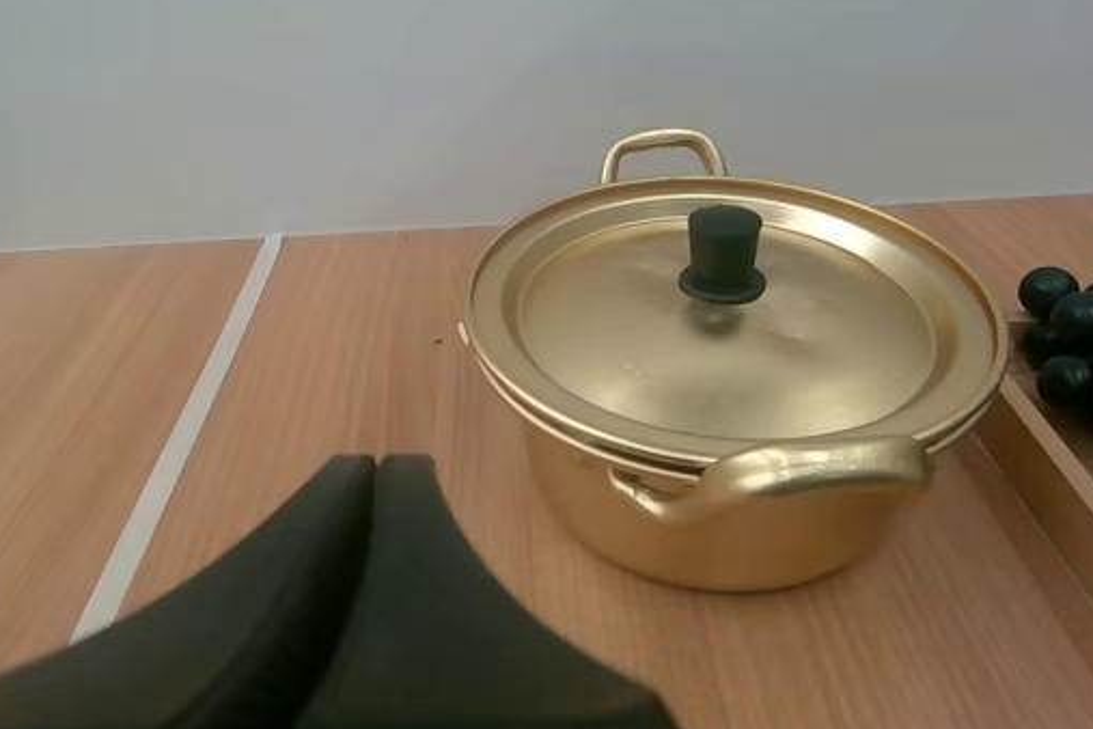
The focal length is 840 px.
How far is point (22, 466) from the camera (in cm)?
34.4
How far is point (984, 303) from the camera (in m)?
0.265
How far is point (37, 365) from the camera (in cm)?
40.9
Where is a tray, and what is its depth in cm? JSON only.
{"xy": [1074, 473], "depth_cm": 26.6}
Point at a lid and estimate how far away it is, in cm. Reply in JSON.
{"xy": [667, 333], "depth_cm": 26.0}
